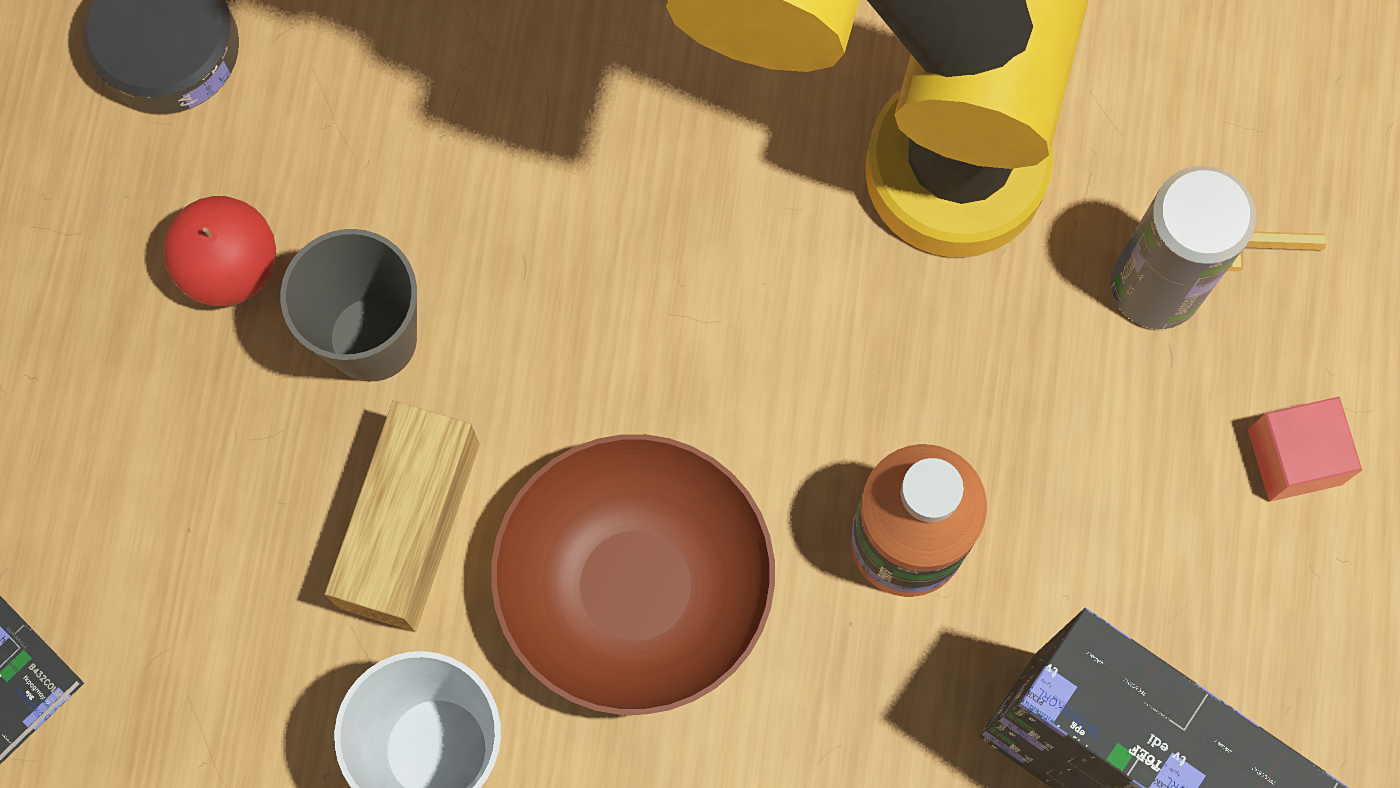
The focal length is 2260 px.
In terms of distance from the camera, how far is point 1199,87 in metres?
1.324

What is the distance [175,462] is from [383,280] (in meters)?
0.156

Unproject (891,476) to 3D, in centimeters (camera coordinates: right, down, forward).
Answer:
(9.7, 4.2, 115.1)

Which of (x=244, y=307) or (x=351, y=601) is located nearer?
(x=351, y=601)

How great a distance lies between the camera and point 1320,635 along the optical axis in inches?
49.04

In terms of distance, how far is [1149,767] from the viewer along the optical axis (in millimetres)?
1062

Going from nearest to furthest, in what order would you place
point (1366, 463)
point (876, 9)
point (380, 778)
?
point (876, 9), point (380, 778), point (1366, 463)

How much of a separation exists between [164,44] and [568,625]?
0.406 m

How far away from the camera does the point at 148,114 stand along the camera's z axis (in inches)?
52.00

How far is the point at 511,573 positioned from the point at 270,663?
145mm

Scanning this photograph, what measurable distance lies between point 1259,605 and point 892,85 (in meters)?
0.364

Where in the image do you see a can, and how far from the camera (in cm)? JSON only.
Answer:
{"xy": [1183, 246], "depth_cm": 116.0}

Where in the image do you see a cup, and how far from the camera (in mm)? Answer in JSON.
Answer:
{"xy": [417, 725], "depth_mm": 1230}

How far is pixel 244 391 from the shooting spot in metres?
1.280

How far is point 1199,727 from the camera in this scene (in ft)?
3.498

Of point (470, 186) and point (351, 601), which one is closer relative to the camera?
point (351, 601)

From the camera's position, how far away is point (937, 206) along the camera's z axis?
4.165 feet

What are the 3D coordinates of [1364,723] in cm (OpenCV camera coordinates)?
(36.3, 18.0, 123.4)

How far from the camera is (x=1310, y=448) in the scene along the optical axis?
4.028 ft
